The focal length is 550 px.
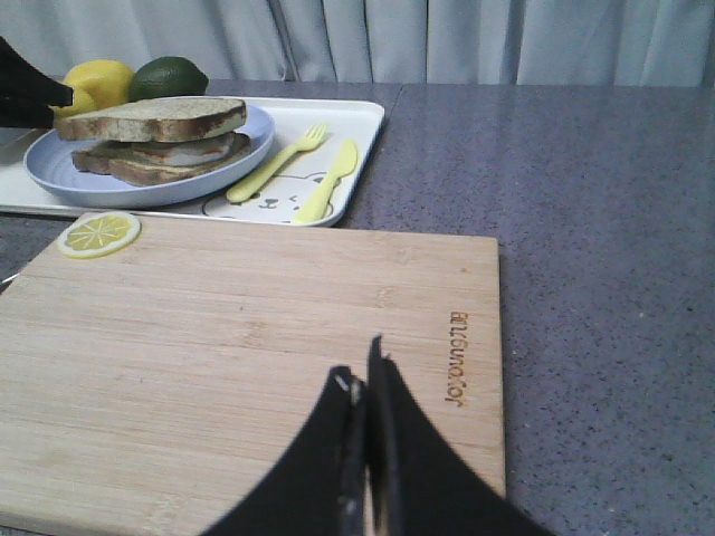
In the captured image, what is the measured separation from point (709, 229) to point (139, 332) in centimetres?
40.9

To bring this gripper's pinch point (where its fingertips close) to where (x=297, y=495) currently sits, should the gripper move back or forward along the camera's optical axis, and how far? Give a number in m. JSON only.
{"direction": "back", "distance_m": 0.047}

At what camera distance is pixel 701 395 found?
0.294m

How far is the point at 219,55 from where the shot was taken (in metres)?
0.745

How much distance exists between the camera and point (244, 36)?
28.44 inches

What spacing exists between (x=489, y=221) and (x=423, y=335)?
0.159 m

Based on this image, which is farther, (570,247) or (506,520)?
(570,247)

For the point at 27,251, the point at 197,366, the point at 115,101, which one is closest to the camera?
the point at 197,366

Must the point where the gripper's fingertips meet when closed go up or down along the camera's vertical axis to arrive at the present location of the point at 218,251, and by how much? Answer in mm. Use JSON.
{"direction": "up", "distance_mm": 34}

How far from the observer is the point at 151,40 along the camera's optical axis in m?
0.755

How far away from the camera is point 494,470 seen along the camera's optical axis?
246 millimetres

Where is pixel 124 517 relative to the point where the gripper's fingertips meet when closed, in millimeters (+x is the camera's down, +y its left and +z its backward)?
(81, 101, -122)

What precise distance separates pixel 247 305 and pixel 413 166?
24.5 centimetres

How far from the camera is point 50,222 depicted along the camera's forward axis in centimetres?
46.9

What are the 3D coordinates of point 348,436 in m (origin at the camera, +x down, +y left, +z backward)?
(0.028, 0.001, -0.085)

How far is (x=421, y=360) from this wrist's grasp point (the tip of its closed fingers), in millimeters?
189

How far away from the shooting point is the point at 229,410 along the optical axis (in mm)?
280

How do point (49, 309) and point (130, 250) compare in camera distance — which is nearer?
point (49, 309)

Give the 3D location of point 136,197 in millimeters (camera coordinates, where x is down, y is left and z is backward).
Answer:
(-47, 174, -444)

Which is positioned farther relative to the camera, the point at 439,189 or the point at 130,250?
the point at 439,189

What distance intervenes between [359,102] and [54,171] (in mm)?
317

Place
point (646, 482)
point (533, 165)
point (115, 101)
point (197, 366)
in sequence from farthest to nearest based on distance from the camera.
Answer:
point (115, 101), point (533, 165), point (197, 366), point (646, 482)

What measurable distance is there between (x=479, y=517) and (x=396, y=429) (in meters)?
0.023

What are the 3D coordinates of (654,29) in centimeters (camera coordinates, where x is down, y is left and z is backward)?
(-25.1, -33.4, -61.8)

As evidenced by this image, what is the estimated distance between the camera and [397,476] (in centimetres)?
7.4

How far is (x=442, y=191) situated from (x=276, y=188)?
0.148m

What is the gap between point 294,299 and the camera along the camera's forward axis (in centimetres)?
34.7
